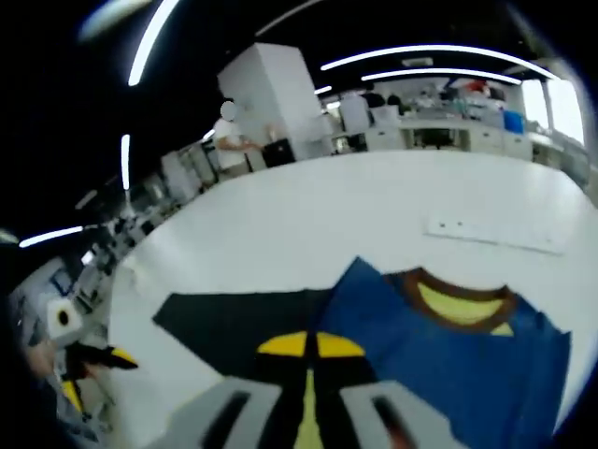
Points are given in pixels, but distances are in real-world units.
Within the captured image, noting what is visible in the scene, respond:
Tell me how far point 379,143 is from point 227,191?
1.66 meters

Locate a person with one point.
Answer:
[230,132]

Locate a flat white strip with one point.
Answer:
(495, 234)

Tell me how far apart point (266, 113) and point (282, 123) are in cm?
30.9

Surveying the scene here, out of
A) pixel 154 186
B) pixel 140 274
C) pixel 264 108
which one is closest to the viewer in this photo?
pixel 140 274

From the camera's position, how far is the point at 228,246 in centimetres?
45.1

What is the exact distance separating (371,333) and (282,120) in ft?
8.78

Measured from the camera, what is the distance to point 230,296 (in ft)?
0.97

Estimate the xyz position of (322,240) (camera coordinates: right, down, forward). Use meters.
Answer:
(0.027, -0.003, 0.348)

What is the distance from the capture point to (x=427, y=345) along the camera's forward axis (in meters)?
0.14

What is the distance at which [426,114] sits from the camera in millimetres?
2721

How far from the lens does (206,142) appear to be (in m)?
4.71

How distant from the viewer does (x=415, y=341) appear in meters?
0.15

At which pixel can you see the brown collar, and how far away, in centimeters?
[458,295], 16.6 centimeters

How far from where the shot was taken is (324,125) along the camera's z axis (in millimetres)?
2101

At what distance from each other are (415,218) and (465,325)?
22.1 cm

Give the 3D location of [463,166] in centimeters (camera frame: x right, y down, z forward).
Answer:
(50.0, -24.6, 44.5)

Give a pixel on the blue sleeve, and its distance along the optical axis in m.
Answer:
[358, 304], 0.200 m

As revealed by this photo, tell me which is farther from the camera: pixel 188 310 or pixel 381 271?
pixel 188 310

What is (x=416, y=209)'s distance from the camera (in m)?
0.34

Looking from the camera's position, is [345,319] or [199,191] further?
[199,191]
